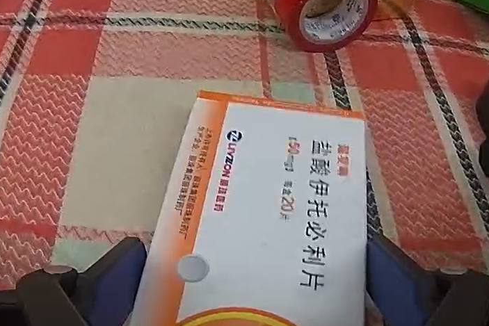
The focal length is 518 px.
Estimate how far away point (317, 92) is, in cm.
22.8
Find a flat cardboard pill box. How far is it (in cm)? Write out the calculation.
Position in the image: (264, 242)
Endpoints: (153, 236), (366, 252)
Size in pixels = √((366 - 153)² + (252 - 236)²) = 214 px
Physical size ≈ 5.9 cm
Depth = focal length · physical size / size in pixels = 518 · 5.9 / 214 = 14.3 cm
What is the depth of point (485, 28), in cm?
28.6
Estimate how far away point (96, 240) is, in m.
0.17
